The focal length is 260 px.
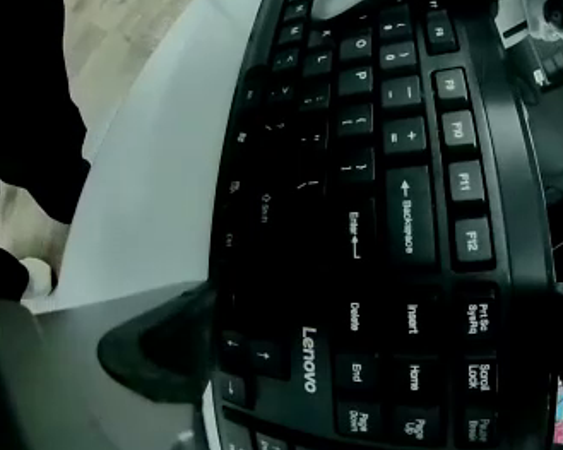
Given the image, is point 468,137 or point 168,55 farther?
point 168,55

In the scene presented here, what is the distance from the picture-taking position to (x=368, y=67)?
10.0cm

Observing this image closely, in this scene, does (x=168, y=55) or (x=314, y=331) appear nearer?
(x=314, y=331)

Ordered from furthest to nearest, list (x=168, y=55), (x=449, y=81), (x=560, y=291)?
(x=168, y=55) > (x=449, y=81) > (x=560, y=291)

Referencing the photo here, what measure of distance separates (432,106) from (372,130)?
1.12 inches

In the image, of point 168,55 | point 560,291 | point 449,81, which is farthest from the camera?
point 168,55

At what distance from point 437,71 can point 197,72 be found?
0.137 meters

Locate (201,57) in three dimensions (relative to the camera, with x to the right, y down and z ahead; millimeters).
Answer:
(-57, -99, 146)

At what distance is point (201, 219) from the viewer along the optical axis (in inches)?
5.62

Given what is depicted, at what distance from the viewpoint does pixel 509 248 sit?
0.230 feet

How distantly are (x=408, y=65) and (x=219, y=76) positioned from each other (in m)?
0.114

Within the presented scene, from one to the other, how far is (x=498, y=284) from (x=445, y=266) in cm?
2.1

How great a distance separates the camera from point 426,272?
0.286ft

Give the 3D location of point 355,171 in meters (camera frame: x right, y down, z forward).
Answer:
(0.029, -0.021, 0.102)

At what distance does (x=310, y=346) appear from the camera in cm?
11.1

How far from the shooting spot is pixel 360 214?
0.101 meters

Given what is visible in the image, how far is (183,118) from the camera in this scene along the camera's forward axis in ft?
0.466

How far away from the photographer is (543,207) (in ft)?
0.209

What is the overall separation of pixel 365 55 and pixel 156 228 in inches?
5.25

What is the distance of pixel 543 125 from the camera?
29.7cm

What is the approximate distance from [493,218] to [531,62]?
390 millimetres

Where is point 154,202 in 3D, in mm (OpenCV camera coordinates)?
(-64, -9, 135)
